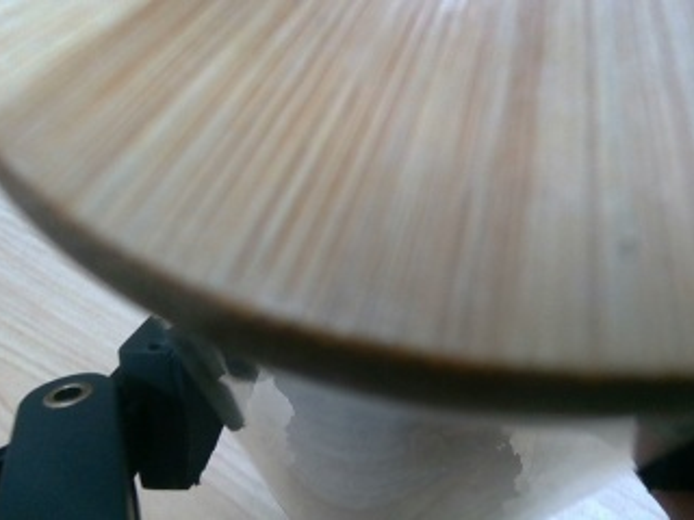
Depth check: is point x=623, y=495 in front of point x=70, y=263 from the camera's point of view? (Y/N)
Y
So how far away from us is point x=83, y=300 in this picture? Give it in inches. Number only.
8
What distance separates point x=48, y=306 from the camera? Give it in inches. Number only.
8
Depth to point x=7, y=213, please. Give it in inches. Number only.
9
